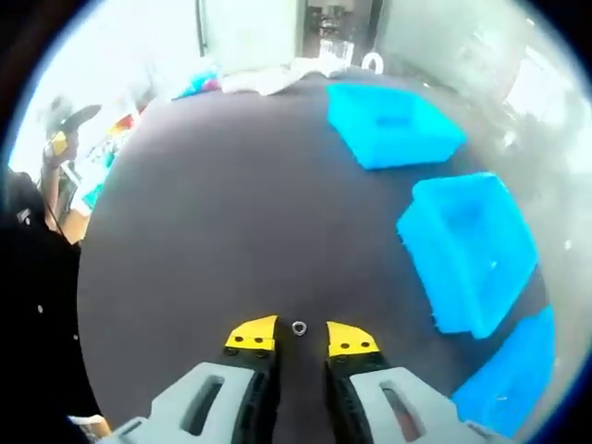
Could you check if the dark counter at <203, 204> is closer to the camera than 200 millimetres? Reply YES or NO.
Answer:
YES
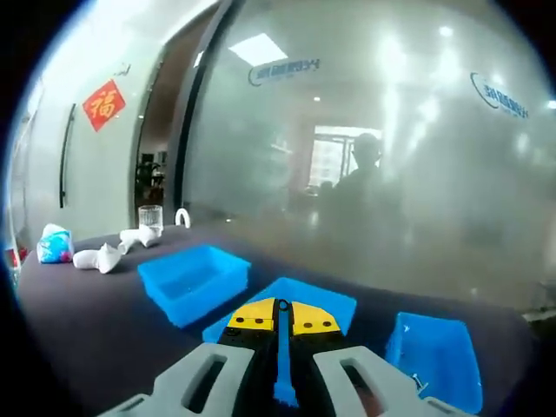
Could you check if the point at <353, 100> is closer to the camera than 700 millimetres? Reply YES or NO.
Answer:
YES
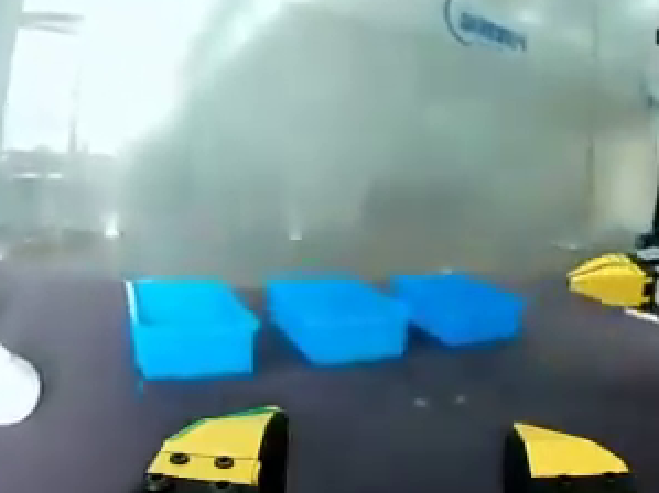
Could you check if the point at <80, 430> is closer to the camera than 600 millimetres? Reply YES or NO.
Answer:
YES
